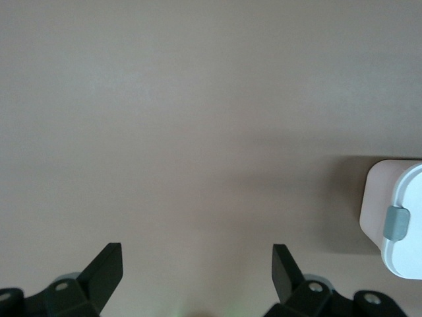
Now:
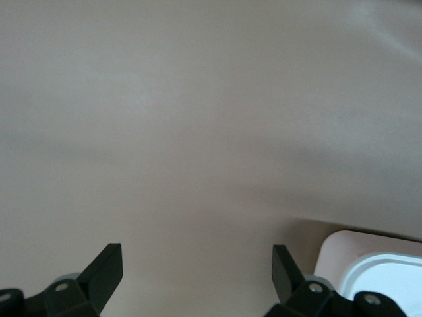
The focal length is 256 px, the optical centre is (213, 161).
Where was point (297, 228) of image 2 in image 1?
[343, 165]
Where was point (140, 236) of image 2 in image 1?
[211, 189]
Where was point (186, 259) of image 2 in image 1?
[252, 204]
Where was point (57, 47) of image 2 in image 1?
[127, 37]
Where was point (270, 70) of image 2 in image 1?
[307, 31]
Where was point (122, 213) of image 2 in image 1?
[195, 172]
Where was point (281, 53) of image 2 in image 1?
[316, 15]
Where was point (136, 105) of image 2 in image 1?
[198, 78]
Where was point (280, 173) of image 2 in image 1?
[324, 119]
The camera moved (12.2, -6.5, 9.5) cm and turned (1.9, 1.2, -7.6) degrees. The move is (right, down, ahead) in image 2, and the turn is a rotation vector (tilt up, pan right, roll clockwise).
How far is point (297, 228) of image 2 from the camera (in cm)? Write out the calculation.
In image 1: (343, 165)
Lens distortion: small
With the camera's turn undone = (343, 165) rotated by (-1.9, -1.2, 7.6) degrees = (334, 190)
Shift in y = 190 − 228 = -38 px
Pixels from centre = 190 − 161 = 29 px
Depth = (focal length × move down − pixels from centre × move ahead) ÷ shift = (256 × (-6.5) − 29 × 9.5) ÷ (-38) = (-1664 − 275.5) ÷ (-38) = -1939.5 ÷ (-38) = 51.0 cm
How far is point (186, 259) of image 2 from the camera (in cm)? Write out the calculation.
In image 1: (252, 204)
Lens distortion: small
With the camera's turn undone = (252, 204) rotated by (-1.9, -1.2, 7.6) degrees = (240, 217)
Shift in x = 240 − 186 = 54 px
Pixels from centre = 240 − 213 = 27 px
Depth = (focal length × move right − pixels from centre × move ahead) ÷ shift = (256 × 12.2 − 27 × 9.5) ÷ 54 = (3123.2 − 256.5) ÷ 54 = 2866.7 ÷ 54 = 53.1 cm
